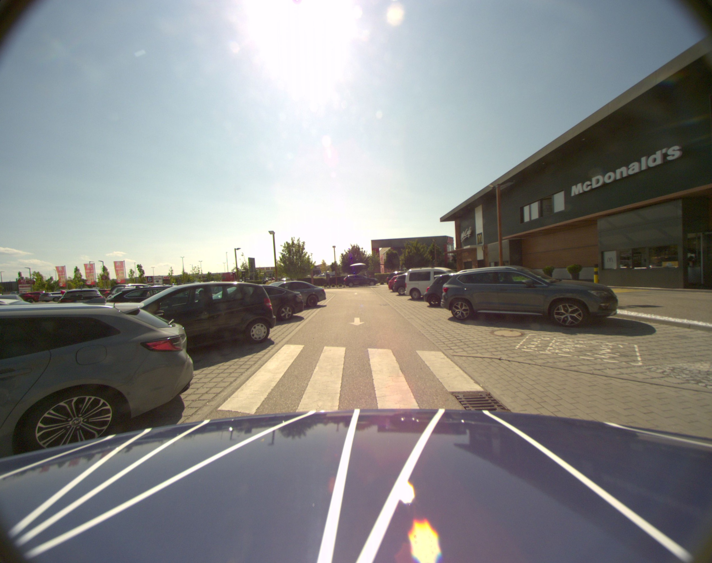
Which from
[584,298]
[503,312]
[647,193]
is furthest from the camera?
[647,193]

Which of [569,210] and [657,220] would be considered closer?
[657,220]

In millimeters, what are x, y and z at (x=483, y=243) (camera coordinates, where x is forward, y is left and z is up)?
(28875, -14543, 4653)

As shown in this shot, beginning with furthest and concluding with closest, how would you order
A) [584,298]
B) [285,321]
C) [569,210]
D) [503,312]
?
[569,210]
[285,321]
[503,312]
[584,298]

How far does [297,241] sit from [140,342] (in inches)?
805

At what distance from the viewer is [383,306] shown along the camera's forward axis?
13685mm

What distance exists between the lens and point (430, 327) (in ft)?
26.6

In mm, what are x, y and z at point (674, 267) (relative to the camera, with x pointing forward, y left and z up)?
(10900, -13811, 741)

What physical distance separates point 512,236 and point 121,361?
2736 cm

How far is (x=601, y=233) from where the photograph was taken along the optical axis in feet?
45.4

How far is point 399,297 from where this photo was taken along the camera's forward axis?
18.6 meters

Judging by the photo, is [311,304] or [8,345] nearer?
[8,345]

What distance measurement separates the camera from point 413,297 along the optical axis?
582 inches

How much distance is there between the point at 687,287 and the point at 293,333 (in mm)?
18422

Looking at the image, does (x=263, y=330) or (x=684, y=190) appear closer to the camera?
(x=263, y=330)

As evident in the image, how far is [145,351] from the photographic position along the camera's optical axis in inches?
109

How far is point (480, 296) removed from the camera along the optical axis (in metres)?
7.44

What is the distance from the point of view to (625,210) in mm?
12153

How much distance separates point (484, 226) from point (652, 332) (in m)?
25.1

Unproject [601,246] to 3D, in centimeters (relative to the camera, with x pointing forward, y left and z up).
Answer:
(1386, -1353, 208)

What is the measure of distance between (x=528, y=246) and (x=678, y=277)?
11160mm

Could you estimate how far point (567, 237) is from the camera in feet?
57.1

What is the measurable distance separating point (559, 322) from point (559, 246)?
15.8m
